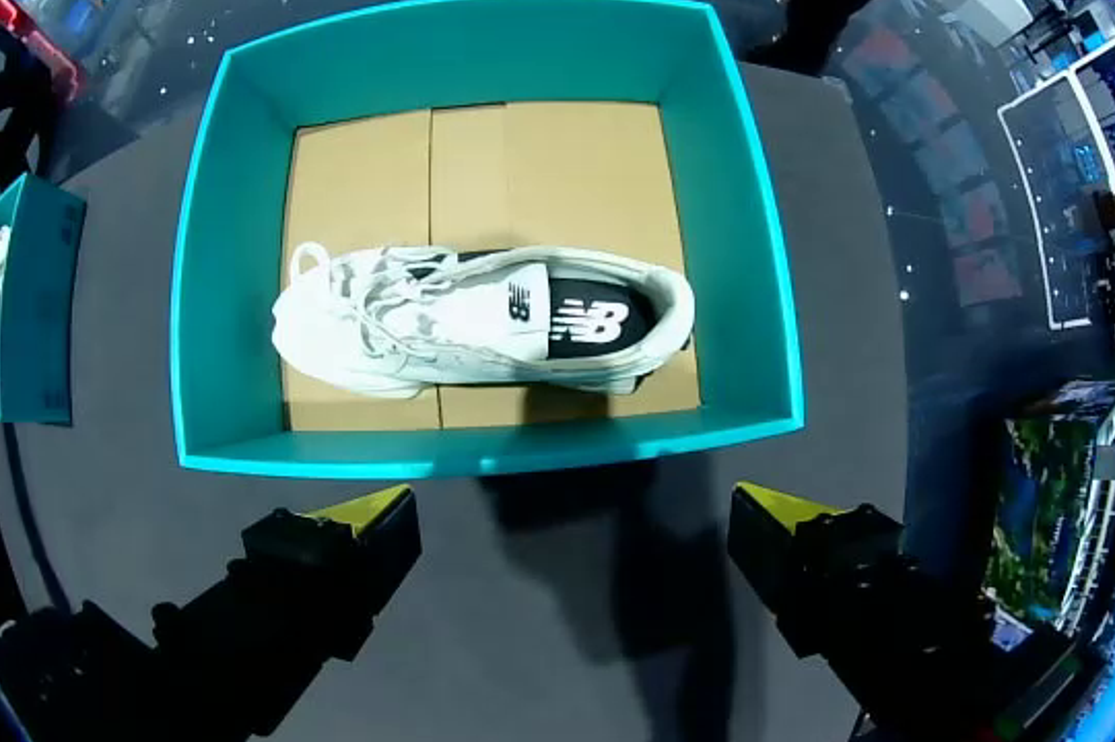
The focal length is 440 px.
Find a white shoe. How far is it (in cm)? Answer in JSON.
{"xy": [481, 314], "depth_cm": 24.0}
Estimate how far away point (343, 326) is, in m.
0.247
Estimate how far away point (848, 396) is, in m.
0.380
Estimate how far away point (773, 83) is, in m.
0.408
